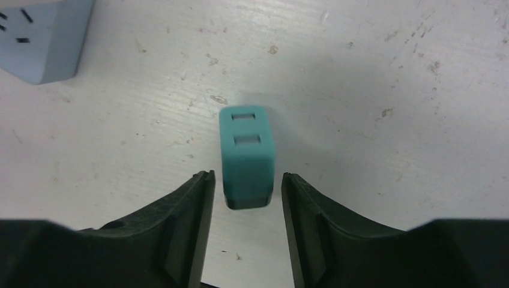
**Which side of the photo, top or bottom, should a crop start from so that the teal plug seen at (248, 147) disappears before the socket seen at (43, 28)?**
bottom

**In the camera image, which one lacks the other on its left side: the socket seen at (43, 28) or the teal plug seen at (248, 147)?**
the socket

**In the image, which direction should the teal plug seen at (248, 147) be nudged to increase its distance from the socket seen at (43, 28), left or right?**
right

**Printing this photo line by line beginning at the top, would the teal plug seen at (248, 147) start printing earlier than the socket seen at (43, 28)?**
no

